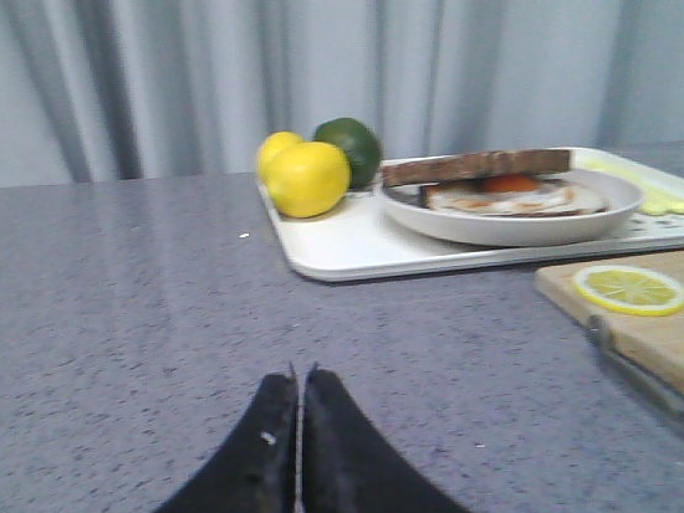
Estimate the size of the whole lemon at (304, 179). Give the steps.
Actual span ~ 7.4 cm
Edge pixels: (268, 179), (350, 179)
Span in pixels = 350 - 268 = 82 px
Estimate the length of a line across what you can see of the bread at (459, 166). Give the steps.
Actual span ~ 14.8 cm
Edge pixels: (381, 173), (570, 158)
Span in pixels = sqrt((570 - 381)**2 + (173 - 158)**2) = 190 px
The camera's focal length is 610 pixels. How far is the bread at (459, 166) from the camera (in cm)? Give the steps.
Depth = focal length * actual span / span in pixels = 610 * 14.8 / 190 = 47.5 cm
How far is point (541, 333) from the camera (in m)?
0.34
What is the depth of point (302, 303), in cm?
38.7
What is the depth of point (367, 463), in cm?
8.2
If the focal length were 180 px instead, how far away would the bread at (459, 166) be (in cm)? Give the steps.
Depth = focal length * actual span / span in pixels = 180 * 14.8 / 190 = 14.0 cm
